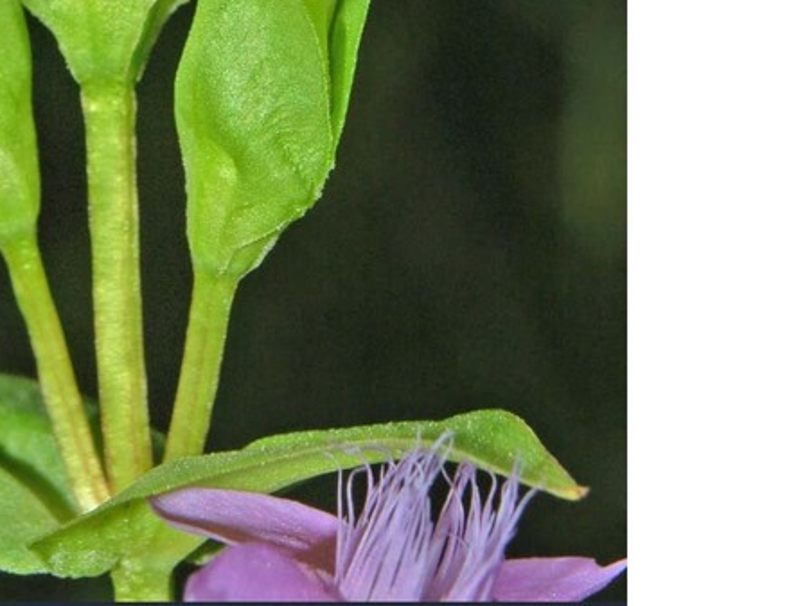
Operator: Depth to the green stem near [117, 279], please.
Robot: Its depth is about 8.7 cm.
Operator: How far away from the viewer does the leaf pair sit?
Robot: Approximately 8.8 cm.
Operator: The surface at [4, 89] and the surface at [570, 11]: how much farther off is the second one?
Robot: Looks like 2.5 cm.
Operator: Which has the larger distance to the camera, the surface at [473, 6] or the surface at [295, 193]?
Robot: That's the surface at [473, 6].
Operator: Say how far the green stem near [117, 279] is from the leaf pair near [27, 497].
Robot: About 0.7 cm apart.
